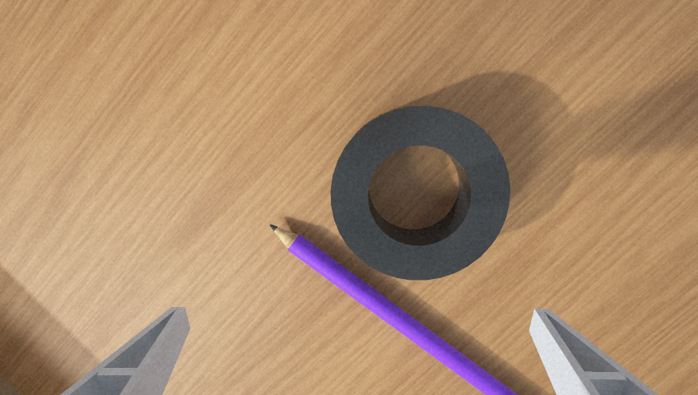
the depth at the spot at pixel (244, 188)? 154mm
How far apart are the spot at pixel (60, 323) and the spot at pixel (294, 346) in real space, point to point? 95mm
Between the spot at pixel (692, 50) and the pen located at (391, 313), what's the distance? 132mm
The spot at pixel (244, 188) and the spot at pixel (424, 232): distance? 67mm
How far is it from the spot at pixel (172, 237) over to the spot at pixel (186, 67)? 63mm
Looking at this photo, is the spot at pixel (60, 323) farther from the camera than the spot at pixel (692, 50)? Yes or no? Yes
How far away from the viewer does the spot at pixel (424, 232) sit? 147mm
